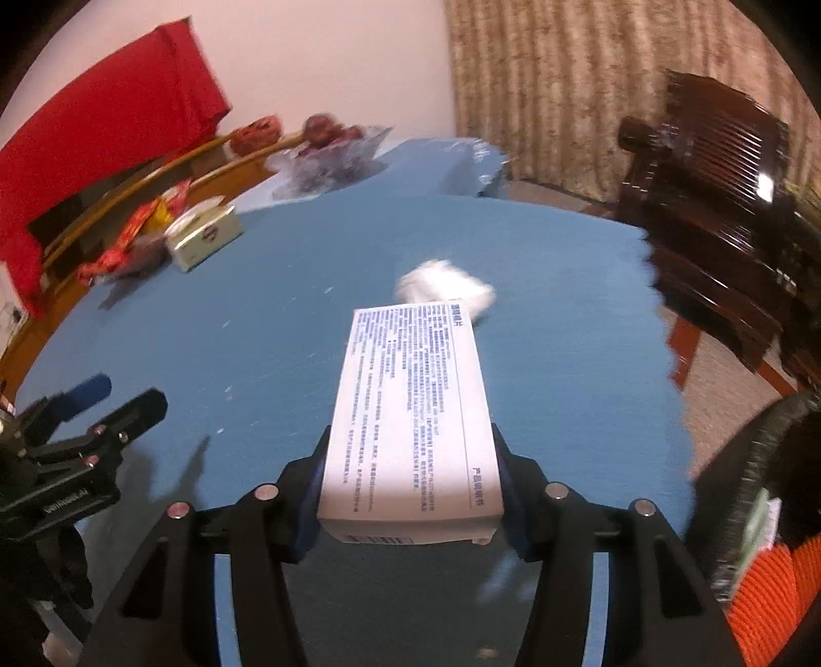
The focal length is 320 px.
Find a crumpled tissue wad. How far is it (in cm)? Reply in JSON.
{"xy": [444, 286], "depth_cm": 19.7}
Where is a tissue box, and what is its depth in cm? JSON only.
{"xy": [205, 239], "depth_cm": 39.2}
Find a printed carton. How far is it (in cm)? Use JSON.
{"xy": [412, 411], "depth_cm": 10.7}
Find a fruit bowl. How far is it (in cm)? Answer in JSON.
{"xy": [328, 148], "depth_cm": 44.0}
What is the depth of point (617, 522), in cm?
6.2
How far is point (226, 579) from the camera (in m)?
0.116
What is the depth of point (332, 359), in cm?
21.9
